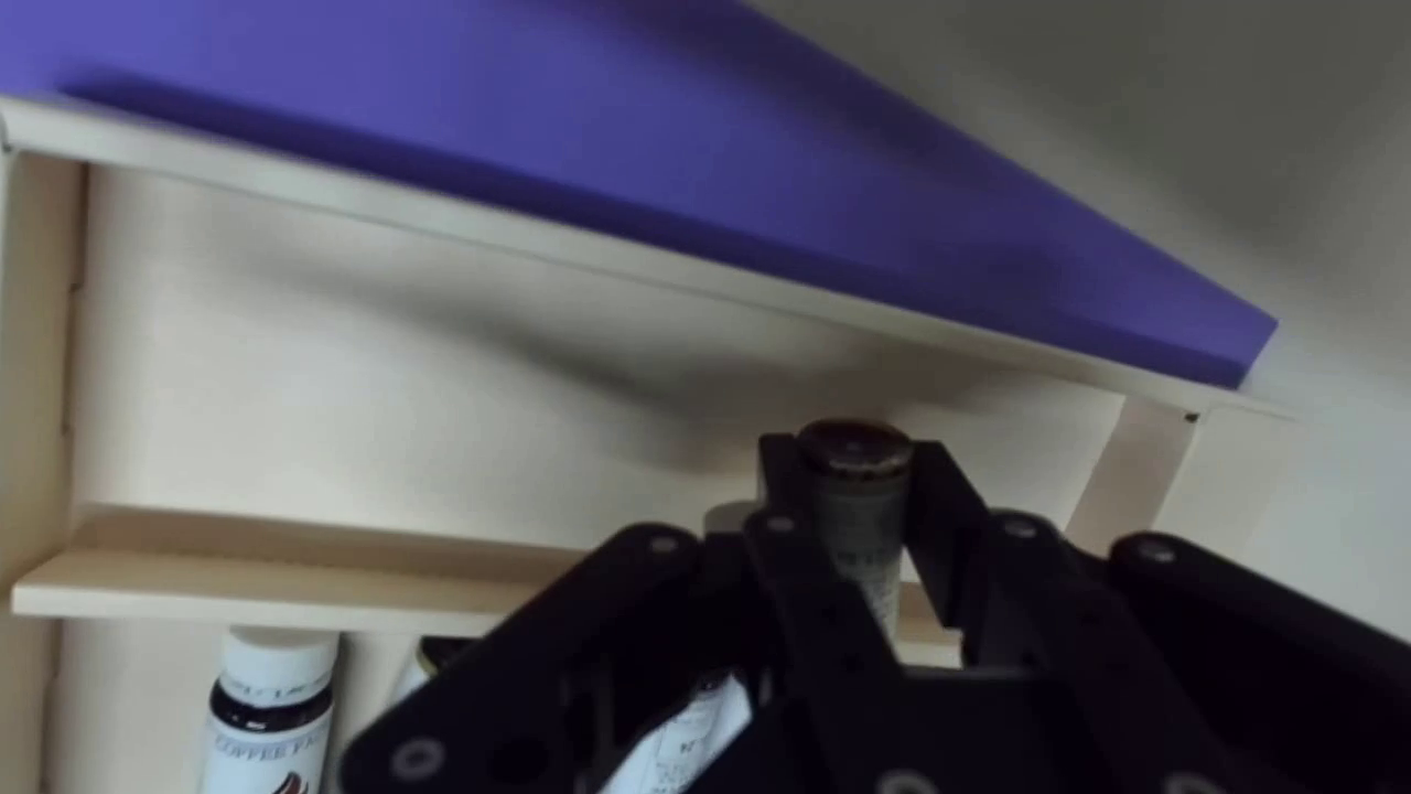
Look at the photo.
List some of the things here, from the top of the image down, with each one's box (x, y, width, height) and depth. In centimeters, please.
- purple board: [0, 0, 1275, 387]; 16.9 cm
- wooden shelf box: [0, 98, 1295, 696]; 16.1 cm
- white coffee bottle: [200, 627, 138, 167]; 16.9 cm

